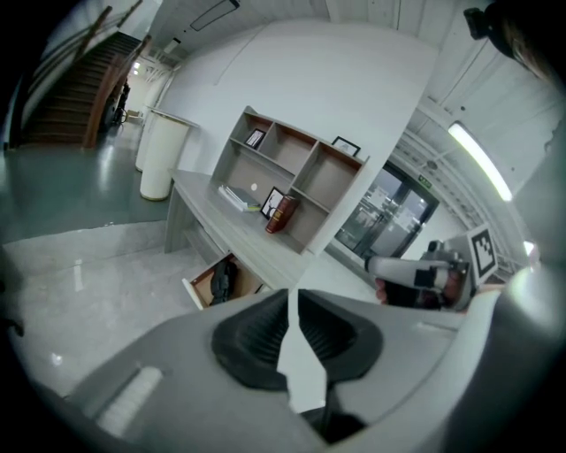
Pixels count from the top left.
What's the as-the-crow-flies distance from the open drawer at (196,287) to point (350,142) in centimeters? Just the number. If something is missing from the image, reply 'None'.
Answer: 107.9
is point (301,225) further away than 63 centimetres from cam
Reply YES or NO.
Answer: YES
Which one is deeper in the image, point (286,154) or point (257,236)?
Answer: point (286,154)
